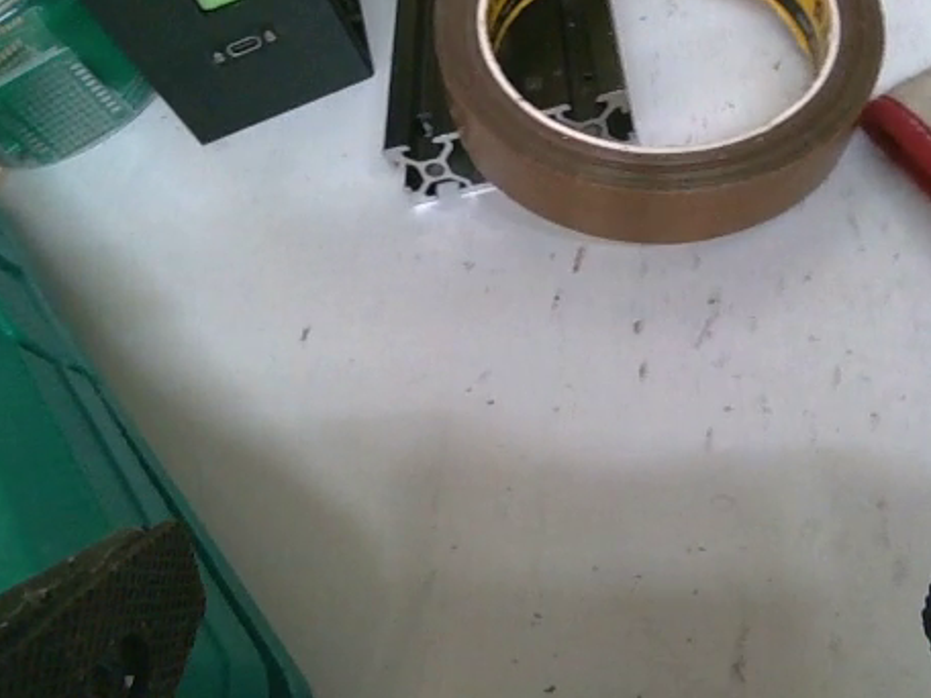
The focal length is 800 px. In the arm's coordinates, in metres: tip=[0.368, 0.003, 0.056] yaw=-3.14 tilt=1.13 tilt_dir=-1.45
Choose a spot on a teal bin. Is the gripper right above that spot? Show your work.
Teal bin: pixel (27, 464)
Where the gripper would land: (642, 670)
Error right in the image: about -0.091 m
Error up in the image: about 0.025 m
Image right, in the arm's axes = (cos(yaw), sin(yaw)) = (cos(-3.14), sin(-3.14)) = (-1.000, -0.002)
Image up, in the arm's axes = (-sin(yaw), cos(yaw)) = (0.002, -1.000)
Move = error right * image right + error up * image up = -0.091 * (-1.000, -0.002) + 0.025 * (0.002, -1.000) = (0.091, -0.025) m
New position = tip + move = (0.368, 0.003) + (0.091, -0.025) = (0.459, -0.022) m
Length of the move = sqrt(0.091^2 + (-0.025)^2) = 0.094 m
Lined up (within 0.02 m)? 0.094 >= 0.02, so no
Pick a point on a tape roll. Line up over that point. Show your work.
Tape roll: pixel (607, 188)
Where the gripper would land: (642, 670)
Error right in the image: about 0.004 m
Error up in the image: about 0.080 m
Image right, in the arm's axes = (cos(yaw), sin(yaw)) = (cos(-3.14), sin(-3.14)) = (-1.000, -0.002)
Image up, in the arm's axes = (-sin(yaw), cos(yaw)) = (0.002, -1.000)
Move = error right * image right + error up * image up = 0.004 * (-1.000, -0.002) + 0.080 * (0.002, -1.000) = (-0.004, -0.080) m
New position = tip + move = (0.368, 0.003) + (-0.004, -0.080) = (0.364, -0.077) m
Length of the move = sqrt((-0.004)^2 + (-0.080)^2) = 0.080 m
Lined up to begin with (within 0.02 m)? 0.080 >= 0.02, so no
